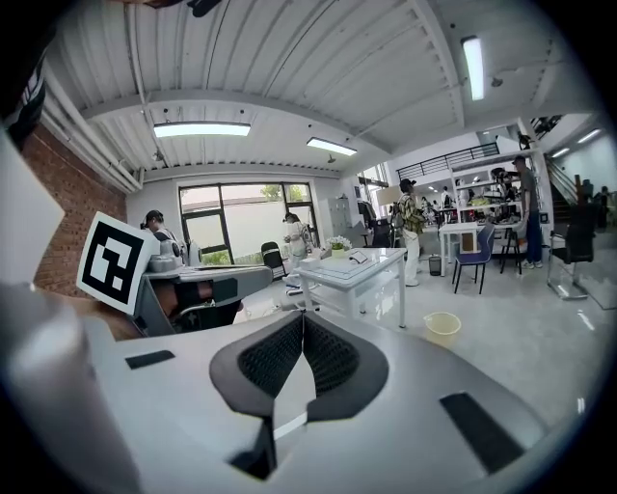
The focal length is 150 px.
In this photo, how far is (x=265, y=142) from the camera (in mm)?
2471

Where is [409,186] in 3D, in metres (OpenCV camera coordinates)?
(1.629, -0.855, 1.924)

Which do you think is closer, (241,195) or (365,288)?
(365,288)

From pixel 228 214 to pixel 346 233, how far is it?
326.7 centimetres

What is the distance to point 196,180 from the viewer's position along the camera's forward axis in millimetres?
2651

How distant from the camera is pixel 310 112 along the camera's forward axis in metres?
1.799

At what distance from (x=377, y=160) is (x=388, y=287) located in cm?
347.6

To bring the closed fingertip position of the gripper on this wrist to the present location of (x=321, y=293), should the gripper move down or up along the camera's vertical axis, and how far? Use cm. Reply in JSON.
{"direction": "down", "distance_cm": 36.7}

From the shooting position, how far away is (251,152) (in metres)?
2.722

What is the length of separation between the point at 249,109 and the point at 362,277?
2443 millimetres

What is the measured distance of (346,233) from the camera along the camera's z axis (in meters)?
4.295

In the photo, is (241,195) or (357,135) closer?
(357,135)

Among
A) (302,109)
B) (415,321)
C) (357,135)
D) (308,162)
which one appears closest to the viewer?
(415,321)

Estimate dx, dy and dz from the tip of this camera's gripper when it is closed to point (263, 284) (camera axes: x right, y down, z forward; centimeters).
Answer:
(-4.0, -0.4, 5.6)

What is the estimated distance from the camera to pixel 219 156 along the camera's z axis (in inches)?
99.30

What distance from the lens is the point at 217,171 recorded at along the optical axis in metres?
2.764

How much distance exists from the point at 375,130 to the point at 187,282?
145.88 inches

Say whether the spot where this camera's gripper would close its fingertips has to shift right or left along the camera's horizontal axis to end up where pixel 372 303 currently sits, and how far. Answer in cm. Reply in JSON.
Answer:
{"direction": "right", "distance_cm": 90.3}

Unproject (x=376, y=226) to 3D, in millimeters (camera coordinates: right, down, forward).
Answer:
(1904, -407, 3649)

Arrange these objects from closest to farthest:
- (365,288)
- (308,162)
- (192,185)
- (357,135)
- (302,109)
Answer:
(365,288) → (302,109) → (357,135) → (192,185) → (308,162)

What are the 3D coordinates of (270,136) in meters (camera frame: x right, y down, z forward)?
(-0.625, -1.925, 2.319)

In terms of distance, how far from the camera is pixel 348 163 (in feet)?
13.715

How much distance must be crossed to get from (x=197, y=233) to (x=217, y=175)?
1.385 meters

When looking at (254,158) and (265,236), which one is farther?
(265,236)

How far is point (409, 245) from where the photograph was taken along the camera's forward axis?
2014mm

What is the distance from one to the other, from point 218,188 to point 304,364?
3.723 m

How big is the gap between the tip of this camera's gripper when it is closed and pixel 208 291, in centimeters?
8.5
